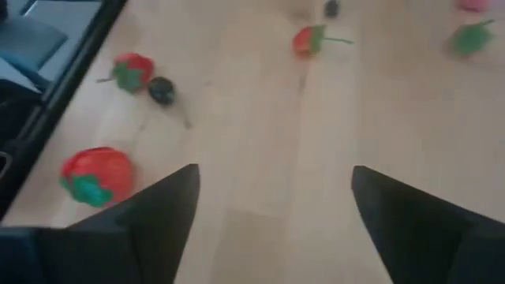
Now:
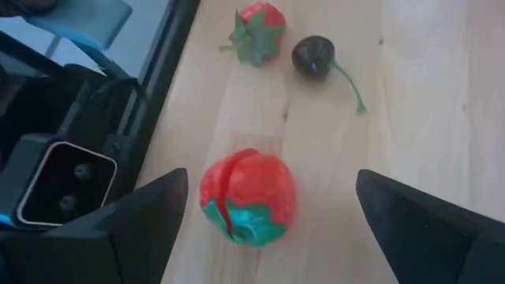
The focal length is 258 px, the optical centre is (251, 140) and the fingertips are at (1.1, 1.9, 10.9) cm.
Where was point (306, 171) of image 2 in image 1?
[149, 163]
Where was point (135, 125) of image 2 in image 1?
[34, 132]
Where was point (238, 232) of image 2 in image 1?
[79, 195]
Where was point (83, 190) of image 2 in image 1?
out of view
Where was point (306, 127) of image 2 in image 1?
[154, 135]
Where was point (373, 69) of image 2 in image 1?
[199, 100]
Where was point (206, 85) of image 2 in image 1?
[94, 103]
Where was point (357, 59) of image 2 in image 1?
[191, 93]
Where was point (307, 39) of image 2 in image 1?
[155, 78]
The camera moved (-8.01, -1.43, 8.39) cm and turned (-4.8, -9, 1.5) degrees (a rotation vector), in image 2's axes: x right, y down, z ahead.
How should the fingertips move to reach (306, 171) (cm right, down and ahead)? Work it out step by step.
Same point in image 1: (149, 163)
Lens distortion: small
Without the rotation = (149, 163) rotated by (4.8, 9, -1.5) degrees = (194, 143)
Disparity in x = 194 - 306 = -112 px
Pixels from centre = 194 - 251 = -57 px
Depth = (focal length × move right - pixels from centre × move ahead) / disparity = (258 × (-8.01) - (-57) × 8.39) / (-112) = (-2066.58 - (-478.23)) / (-112) = -1588.35 / (-112) = 14.2 cm
Right of the camera = (x - centre x) × depth / focal length = (306 - 251) × 14.2 / 258 = 3.0 cm
Down from the camera = (y - centre y) × depth / focal length = (171 - 140) × 14.2 / 258 = 1.7 cm
From the fingertips = (right, down, depth) - fingertips = (3.0, 1.7, 14.2) - (1.1, 1.9, 10.9) = (1.9, -0.2, 3.3) cm
Would closing now pinch that exact spot? no
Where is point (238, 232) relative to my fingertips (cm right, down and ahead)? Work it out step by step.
Same point in image 1: (79, 195)
Lens distortion: small
Without the rotation = (79, 195) rotated by (4.8, 9, -1.5) degrees = (135, 173)
Disparity in x = 135 - 238 = -103 px
Pixels from centre = 135 - 251 = -116 px
Depth = (focal length × move right - pixels from centre × move ahead) / disparity = (258 × (-8.01) - (-116) × 8.39) / (-103) = (-2066.58 - (-973.24)) / (-103) = -1093.34 / (-103) = 10.6 cm
Right of the camera = (x - centre x) × depth / focal length = (238 - 251) × 10.6 / 258 = -0.5 cm
Down from the camera = (y - centre y) × depth / focal length = (232 - 140) × 10.6 / 258 = 3.8 cm
From the fingertips = (right, down, depth) - fingertips = (-0.5, 3.8, 10.6) - (1.1, 1.9, 10.9) = (-1.6, 1.9, -0.3) cm
Would closing now pinch that exact spot? maybe
